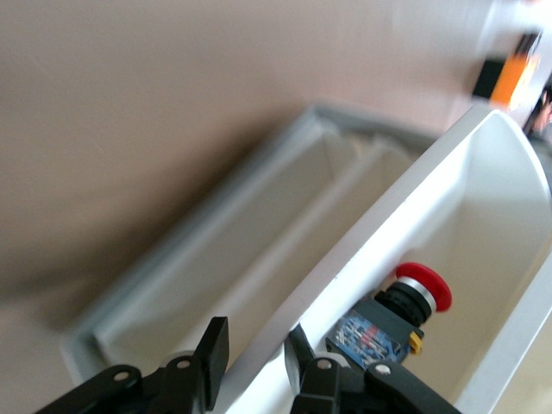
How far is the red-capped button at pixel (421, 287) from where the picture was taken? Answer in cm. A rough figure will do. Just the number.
20
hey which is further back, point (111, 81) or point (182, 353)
point (111, 81)
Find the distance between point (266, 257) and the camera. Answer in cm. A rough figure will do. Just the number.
24
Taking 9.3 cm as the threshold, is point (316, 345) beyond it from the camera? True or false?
True.
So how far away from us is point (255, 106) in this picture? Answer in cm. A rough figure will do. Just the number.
27
